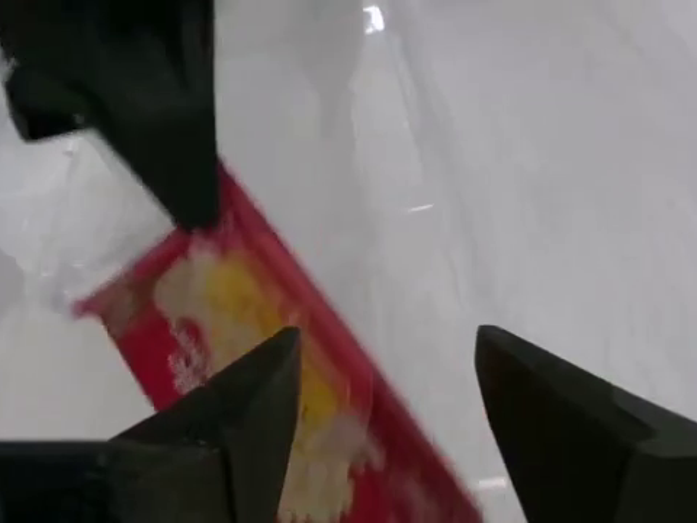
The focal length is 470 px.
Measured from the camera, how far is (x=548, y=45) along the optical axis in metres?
0.35

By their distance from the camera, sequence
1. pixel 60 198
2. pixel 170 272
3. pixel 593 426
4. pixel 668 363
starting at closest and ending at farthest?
pixel 593 426, pixel 170 272, pixel 668 363, pixel 60 198

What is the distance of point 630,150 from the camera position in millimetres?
283

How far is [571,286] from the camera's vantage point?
9.41 inches

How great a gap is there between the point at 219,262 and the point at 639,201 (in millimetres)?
231

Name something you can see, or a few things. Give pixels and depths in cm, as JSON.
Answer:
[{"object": "bag", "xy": [238, 314], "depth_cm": 15.9}]

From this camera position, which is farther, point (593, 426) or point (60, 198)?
point (60, 198)

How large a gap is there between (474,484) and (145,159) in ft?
0.58

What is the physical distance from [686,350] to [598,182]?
0.11 meters

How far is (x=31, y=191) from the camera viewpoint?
1.203 feet

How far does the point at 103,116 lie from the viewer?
15.1cm

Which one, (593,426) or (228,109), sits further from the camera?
(228,109)

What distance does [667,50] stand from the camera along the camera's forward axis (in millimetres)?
327

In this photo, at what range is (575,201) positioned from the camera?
26.9cm

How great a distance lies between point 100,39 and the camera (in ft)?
0.44

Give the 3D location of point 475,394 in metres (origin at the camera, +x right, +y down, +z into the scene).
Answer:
(0.059, 0.062, 0.217)

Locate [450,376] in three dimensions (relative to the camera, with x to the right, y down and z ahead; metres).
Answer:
(0.049, 0.055, 0.224)

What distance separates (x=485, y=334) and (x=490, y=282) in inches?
6.04
